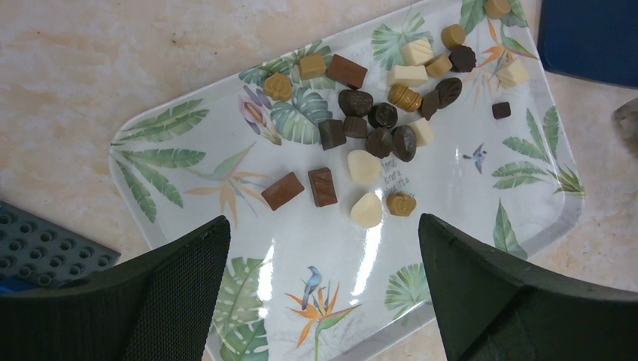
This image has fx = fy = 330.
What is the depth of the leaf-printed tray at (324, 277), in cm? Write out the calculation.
Real size ≈ 30.8 cm
Opposite edges: (299, 49), (415, 329)
Apparent size = √((415 - 299)² + (329 - 49)²) = 303 px
Depth = focal length · real size / apparent size = 330 · 30.8 / 303 = 33.5 cm
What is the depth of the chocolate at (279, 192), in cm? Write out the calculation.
Real size ≈ 3.6 cm
Opposite edges: (266, 202), (298, 180)
Apparent size = √((298 - 266)² + (202 - 180)²) = 39 px
Depth = focal length · real size / apparent size = 330 · 3.6 / 39 = 30.5 cm
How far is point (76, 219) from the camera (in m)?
0.283
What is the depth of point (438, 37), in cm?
34.8
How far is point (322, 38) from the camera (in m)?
0.326
